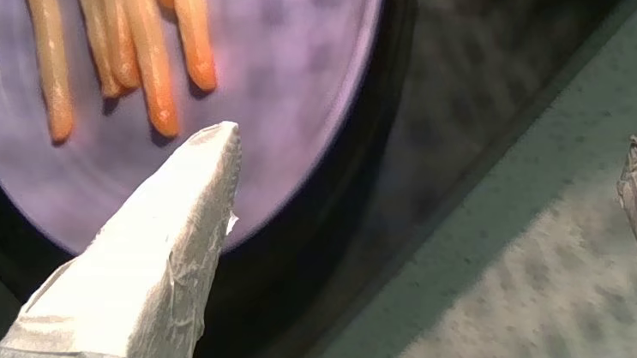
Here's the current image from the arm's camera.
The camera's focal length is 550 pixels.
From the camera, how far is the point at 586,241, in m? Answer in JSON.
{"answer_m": 0.210}
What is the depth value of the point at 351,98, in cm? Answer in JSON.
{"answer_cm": 16.9}
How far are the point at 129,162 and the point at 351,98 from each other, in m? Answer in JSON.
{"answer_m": 0.107}
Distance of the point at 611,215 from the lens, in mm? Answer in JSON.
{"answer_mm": 204}
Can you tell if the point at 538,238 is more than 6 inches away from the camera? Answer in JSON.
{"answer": true}
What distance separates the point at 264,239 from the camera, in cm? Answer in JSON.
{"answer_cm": 20.7}
